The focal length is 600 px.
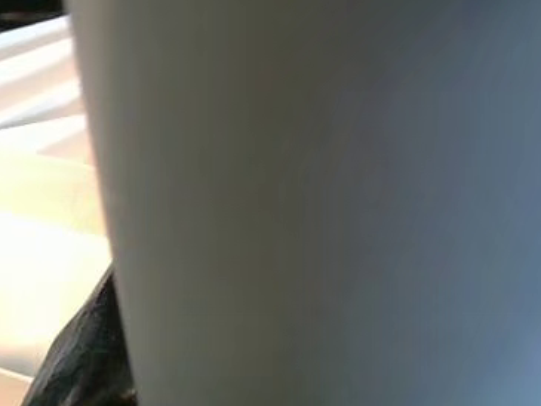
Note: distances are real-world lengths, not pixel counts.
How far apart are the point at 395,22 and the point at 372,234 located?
2.0cm

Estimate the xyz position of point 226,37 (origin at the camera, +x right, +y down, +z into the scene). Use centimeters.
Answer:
(-0.4, -1.5, 5.5)

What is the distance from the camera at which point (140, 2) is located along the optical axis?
0.186ft

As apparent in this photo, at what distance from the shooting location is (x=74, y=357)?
66 mm

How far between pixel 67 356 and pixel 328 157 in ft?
0.116

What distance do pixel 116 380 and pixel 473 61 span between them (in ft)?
0.157

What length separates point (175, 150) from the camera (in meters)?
0.060

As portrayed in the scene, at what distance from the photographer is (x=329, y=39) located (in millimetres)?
52

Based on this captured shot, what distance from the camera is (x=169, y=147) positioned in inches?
2.39

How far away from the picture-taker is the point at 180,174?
0.061 meters

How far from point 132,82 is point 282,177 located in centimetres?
1.8

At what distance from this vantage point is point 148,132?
6.1 centimetres

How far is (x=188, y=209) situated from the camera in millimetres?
62

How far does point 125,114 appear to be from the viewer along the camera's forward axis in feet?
0.206

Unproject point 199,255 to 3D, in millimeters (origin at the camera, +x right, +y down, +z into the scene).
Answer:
(-7, 5, 63)

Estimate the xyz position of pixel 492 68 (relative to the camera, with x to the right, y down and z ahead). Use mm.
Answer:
(20, -12, 52)
